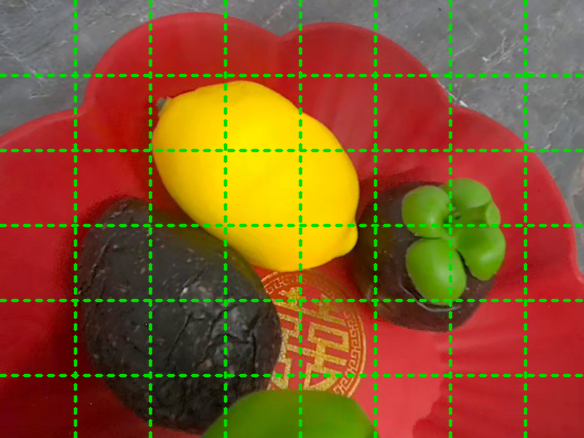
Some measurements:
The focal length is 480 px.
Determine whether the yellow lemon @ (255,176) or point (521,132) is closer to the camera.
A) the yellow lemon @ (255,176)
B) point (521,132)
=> A
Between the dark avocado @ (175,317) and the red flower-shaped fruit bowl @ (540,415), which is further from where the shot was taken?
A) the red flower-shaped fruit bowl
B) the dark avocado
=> A
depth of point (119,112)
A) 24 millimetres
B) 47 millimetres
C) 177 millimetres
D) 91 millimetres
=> C
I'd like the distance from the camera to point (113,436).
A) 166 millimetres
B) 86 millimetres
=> A
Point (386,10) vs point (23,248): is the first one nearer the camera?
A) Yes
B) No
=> B
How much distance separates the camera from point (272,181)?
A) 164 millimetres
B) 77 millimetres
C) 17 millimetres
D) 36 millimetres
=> A
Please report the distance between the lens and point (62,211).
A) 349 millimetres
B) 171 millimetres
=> B
